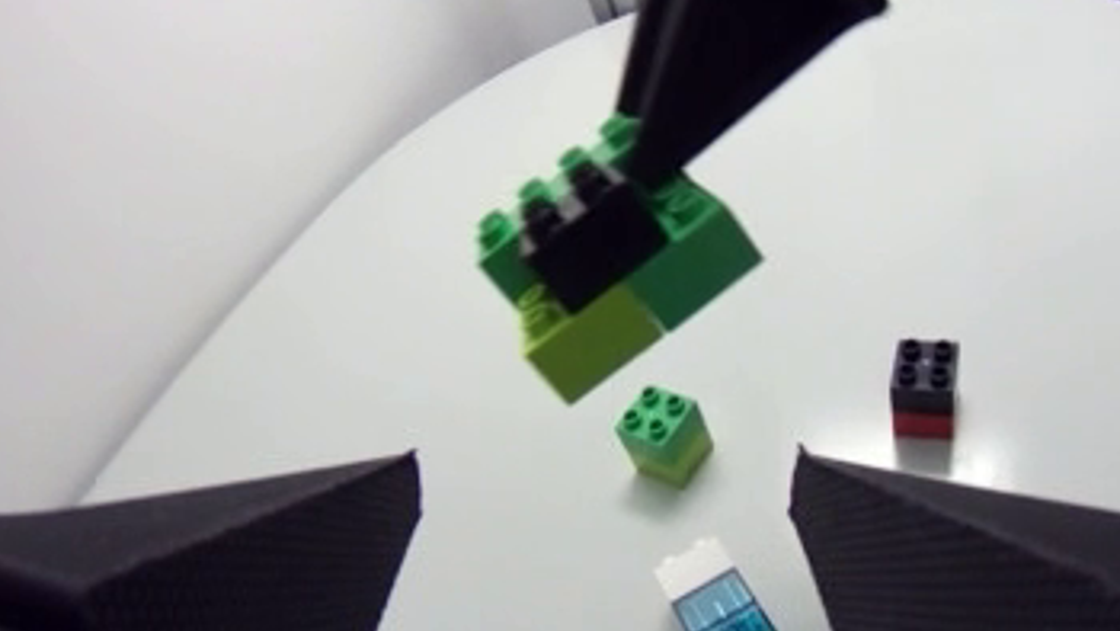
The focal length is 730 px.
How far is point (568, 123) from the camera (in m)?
0.74
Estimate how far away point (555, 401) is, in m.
0.45
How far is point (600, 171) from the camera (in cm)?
17.5
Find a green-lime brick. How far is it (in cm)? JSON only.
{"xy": [580, 347], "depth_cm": 18.2}
